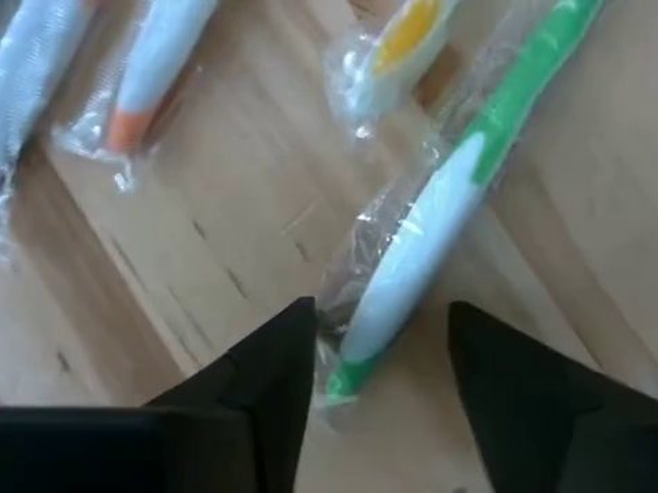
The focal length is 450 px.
the green-and-white toothbrush @ (439, 232) relative offset (hand frame) - right 11 millimeters, up 24 millimeters, forward 1 millimeter
